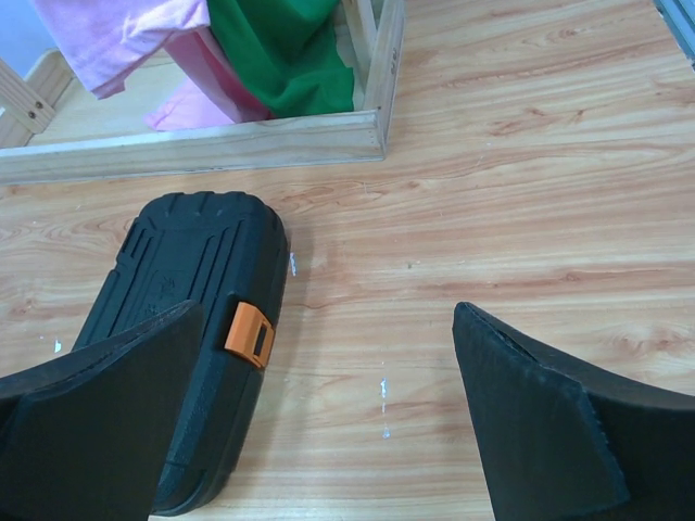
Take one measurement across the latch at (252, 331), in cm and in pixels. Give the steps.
Physical span ≈ 3.7 cm
Edge pixels: (244, 359), (260, 310)
Apparent span = √((260 - 244)² + (359 - 310)²) = 52 px
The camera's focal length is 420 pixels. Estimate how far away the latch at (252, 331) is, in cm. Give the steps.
Distance from the camera = focal length · physical span / apparent span = 420 · 3.7 / 52 = 29.9 cm
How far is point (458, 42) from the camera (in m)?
0.491
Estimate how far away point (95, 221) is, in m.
0.498
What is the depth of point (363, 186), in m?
0.417
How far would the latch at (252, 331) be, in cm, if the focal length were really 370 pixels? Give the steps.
Distance from the camera = focal length · physical span / apparent span = 370 · 3.7 / 52 = 26.3 cm
